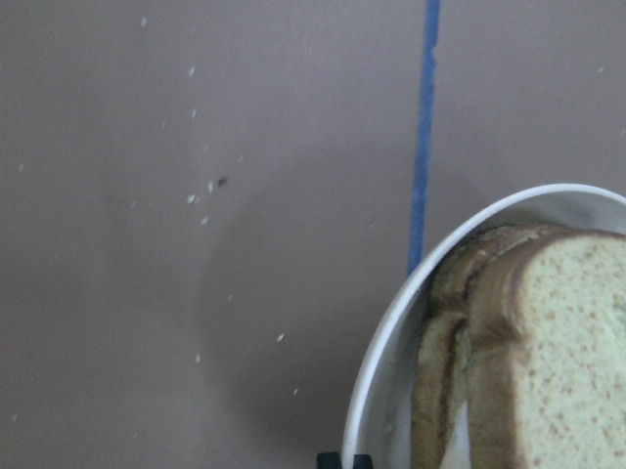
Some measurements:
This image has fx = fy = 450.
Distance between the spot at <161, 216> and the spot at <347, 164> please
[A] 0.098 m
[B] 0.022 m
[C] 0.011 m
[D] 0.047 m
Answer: [A]
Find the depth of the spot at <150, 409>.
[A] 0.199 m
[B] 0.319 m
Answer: [A]
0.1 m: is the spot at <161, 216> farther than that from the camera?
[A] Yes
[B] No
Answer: [A]
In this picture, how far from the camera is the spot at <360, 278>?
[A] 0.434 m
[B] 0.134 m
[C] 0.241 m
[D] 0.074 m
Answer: [C]
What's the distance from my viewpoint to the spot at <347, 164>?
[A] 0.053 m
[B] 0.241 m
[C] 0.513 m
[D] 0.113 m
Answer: [B]
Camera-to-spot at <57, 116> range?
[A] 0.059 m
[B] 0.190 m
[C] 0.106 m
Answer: [B]
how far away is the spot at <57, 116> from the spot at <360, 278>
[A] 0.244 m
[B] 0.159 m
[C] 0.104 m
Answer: [B]
